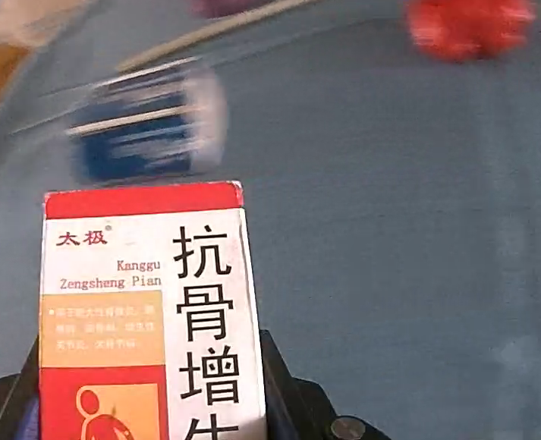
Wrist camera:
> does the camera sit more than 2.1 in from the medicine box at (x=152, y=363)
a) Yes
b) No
a
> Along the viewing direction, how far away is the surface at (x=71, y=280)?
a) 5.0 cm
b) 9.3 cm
b
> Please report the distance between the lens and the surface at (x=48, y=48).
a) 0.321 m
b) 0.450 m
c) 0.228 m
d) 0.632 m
b
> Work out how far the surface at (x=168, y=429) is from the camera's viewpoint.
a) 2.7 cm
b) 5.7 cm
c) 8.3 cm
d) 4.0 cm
c
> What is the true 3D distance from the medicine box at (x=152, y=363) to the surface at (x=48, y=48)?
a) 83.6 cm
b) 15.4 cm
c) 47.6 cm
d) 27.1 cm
c
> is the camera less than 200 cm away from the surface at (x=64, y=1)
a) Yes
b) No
a
